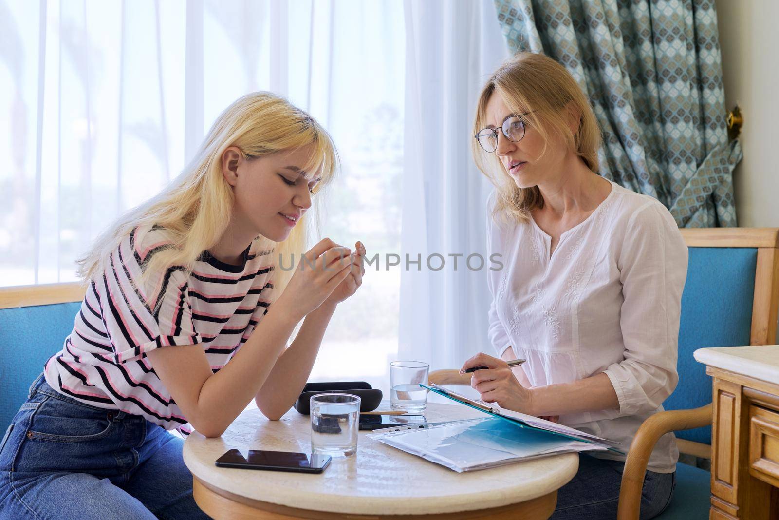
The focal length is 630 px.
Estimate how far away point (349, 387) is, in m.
1.378
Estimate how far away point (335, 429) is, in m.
1.063
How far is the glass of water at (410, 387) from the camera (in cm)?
135.6
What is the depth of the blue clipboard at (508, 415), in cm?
116.3
